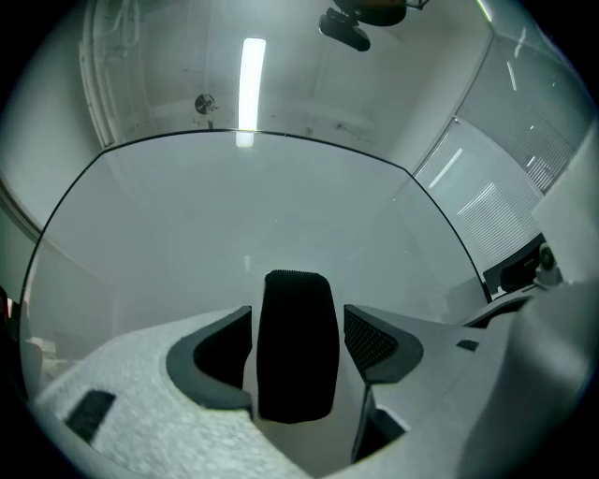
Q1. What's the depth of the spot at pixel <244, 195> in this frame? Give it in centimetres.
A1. 18.1

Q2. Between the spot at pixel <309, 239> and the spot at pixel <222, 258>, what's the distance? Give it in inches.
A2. 3.8

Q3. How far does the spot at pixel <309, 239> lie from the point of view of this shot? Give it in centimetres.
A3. 16.7

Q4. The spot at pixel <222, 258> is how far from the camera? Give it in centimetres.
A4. 12.8

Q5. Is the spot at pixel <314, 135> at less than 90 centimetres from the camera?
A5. No

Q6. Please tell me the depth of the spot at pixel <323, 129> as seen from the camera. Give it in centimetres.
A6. 193.6

